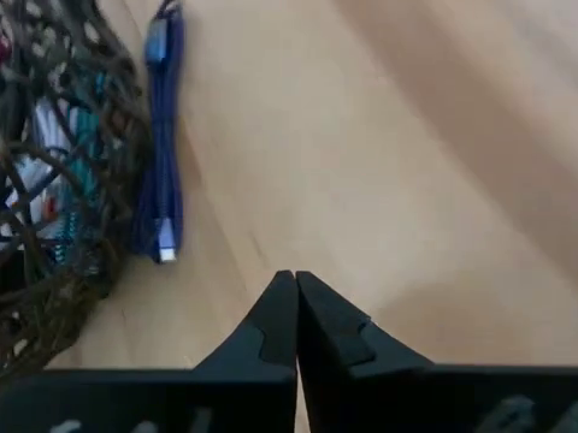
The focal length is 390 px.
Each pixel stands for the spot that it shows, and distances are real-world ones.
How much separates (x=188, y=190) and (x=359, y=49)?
122 millimetres

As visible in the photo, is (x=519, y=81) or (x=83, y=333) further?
(x=83, y=333)

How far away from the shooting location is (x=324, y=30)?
210mm

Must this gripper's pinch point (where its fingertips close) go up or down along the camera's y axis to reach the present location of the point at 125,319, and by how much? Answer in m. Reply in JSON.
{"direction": "down", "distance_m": 0.045}

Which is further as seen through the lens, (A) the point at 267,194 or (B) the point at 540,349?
(A) the point at 267,194

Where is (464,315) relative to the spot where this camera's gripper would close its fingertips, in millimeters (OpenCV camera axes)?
(66, 20, 47)

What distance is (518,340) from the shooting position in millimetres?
148

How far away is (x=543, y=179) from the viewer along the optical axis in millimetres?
154

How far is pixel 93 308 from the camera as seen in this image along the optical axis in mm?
244

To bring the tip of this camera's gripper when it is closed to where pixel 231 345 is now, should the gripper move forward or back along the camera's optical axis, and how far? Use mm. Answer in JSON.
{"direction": "back", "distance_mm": 46}

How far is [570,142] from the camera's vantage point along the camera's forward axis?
6.01 inches

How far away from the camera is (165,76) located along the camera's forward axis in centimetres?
24.7

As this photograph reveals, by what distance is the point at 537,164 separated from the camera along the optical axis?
0.156m

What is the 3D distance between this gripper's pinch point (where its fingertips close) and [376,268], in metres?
0.075

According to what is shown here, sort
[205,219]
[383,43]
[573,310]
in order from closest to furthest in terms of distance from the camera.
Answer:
[573,310]
[383,43]
[205,219]

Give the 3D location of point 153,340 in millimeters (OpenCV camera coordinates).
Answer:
(-80, 73, 223)

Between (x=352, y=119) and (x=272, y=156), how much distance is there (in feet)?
0.149

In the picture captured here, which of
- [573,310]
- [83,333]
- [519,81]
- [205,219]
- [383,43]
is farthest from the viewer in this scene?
[83,333]

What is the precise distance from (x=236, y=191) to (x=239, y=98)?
2.25 inches

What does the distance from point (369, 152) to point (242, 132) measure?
0.075m

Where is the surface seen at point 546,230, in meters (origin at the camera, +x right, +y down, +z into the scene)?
(0.095, 0.005, 0.151)

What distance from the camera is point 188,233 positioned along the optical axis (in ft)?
0.742

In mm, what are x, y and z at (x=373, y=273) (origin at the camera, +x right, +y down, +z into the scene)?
(37, 25, 175)

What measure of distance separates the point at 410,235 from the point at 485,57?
0.269 ft

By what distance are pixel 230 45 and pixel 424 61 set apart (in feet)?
0.387

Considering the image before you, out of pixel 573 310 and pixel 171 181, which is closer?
pixel 573 310

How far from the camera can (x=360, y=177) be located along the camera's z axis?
0.186 m
